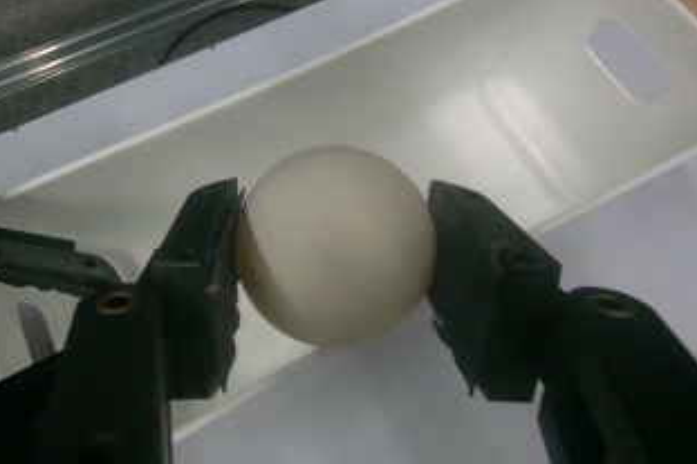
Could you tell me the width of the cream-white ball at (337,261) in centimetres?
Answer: 3.8 centimeters
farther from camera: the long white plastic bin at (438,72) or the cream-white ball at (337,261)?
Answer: the long white plastic bin
